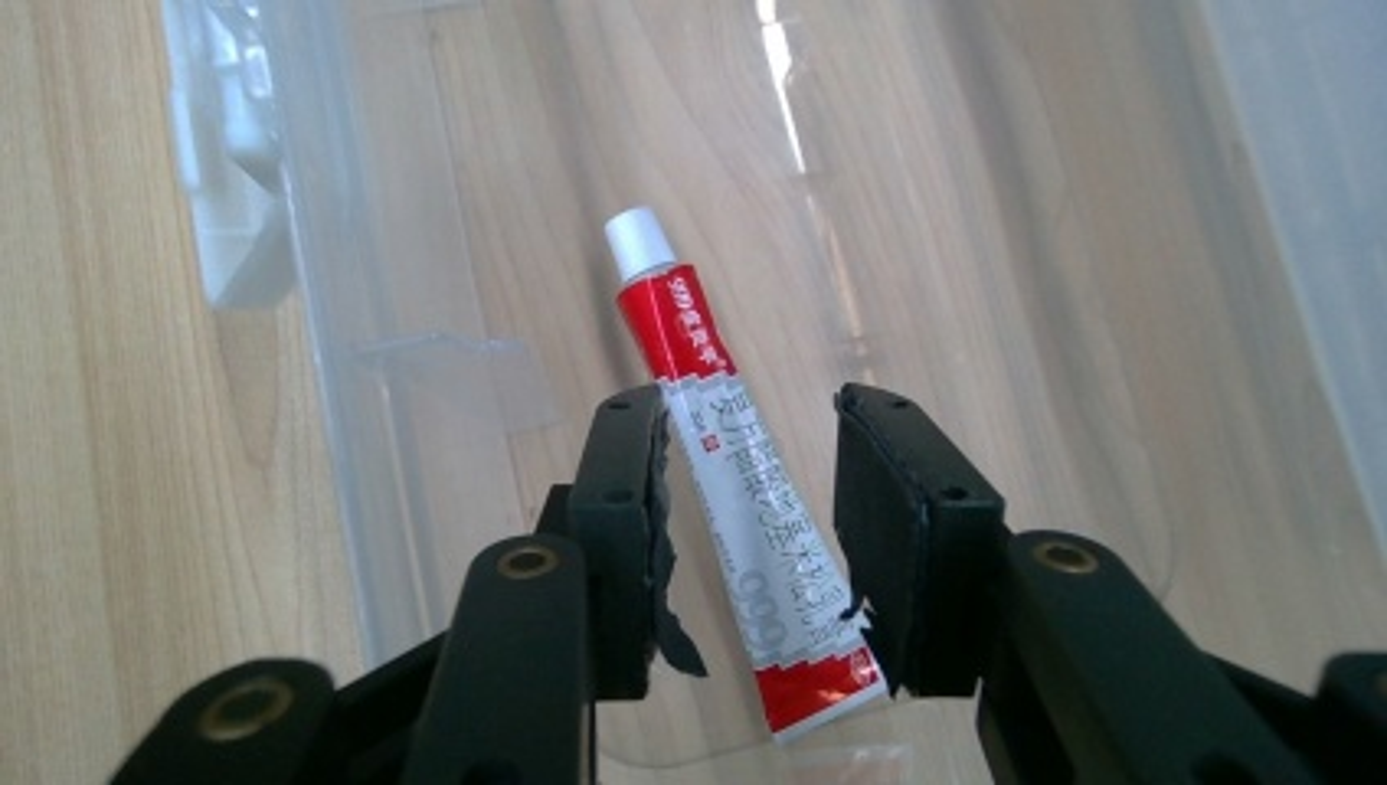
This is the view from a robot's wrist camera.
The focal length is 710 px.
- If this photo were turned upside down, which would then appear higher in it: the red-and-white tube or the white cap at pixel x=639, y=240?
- The red-and-white tube.
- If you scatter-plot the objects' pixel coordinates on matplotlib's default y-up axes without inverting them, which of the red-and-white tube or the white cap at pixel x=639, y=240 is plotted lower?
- The white cap.
